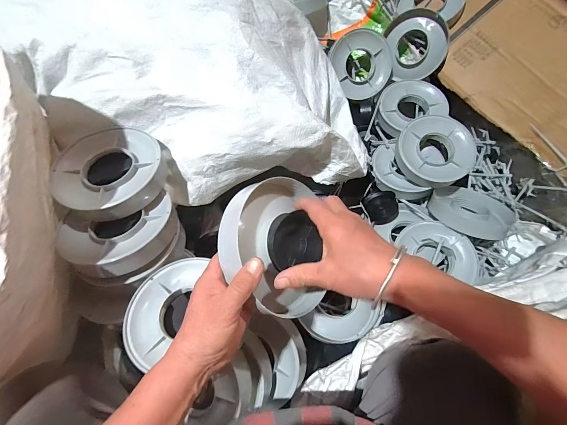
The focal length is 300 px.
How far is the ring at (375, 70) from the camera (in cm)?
72.1
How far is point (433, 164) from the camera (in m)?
0.61
